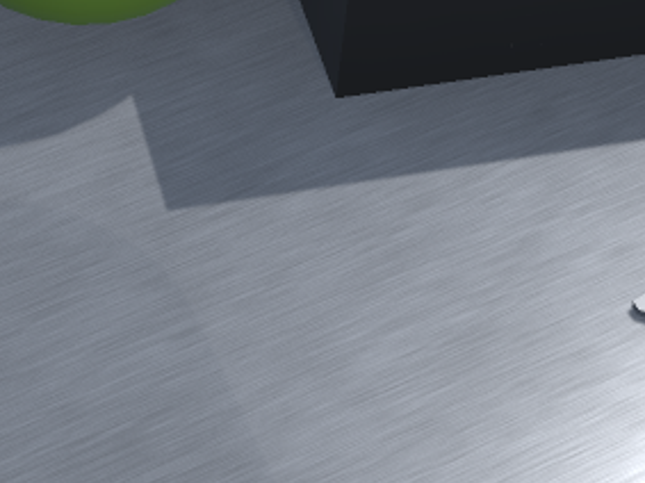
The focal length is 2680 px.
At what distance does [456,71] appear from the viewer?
61.8cm

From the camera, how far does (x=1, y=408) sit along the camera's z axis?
54.8cm

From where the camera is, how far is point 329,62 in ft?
2.015

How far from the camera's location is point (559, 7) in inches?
24.03

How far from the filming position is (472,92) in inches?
24.34

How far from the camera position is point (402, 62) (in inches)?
24.02

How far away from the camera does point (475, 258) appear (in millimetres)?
585
